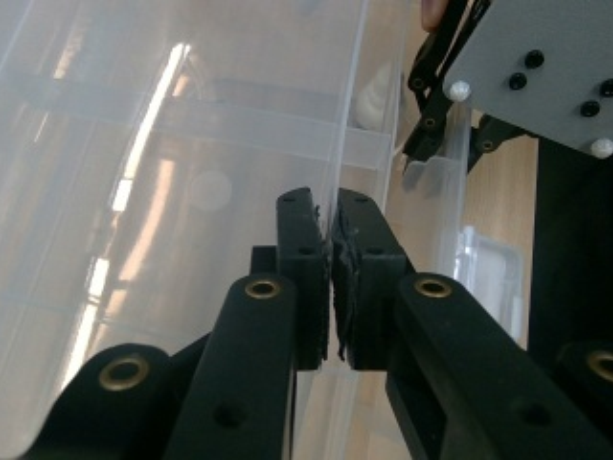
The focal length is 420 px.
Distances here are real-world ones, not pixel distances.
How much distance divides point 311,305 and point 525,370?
0.131ft

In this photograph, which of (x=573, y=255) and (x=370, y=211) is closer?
(x=370, y=211)

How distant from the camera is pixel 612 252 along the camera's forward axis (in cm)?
30.4

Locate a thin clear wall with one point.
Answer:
(343, 144)

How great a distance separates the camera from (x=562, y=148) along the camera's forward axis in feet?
1.237

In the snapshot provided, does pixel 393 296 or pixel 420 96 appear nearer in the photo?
pixel 393 296

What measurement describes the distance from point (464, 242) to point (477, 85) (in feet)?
0.240

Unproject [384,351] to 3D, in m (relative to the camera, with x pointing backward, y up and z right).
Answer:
(-0.085, -0.025, 0.016)

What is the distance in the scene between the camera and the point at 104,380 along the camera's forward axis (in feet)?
0.184

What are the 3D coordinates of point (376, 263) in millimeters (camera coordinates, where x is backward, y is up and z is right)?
(-80, -6, 13)

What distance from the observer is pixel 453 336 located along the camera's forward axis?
6.4 centimetres

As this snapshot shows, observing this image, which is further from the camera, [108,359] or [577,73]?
[577,73]

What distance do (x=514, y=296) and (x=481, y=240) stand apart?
3.2cm

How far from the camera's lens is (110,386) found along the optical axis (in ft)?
0.182

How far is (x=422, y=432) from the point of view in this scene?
0.220 ft

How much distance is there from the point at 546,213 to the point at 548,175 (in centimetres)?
3.8

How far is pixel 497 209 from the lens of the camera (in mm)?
291

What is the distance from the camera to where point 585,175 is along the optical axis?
0.358 meters
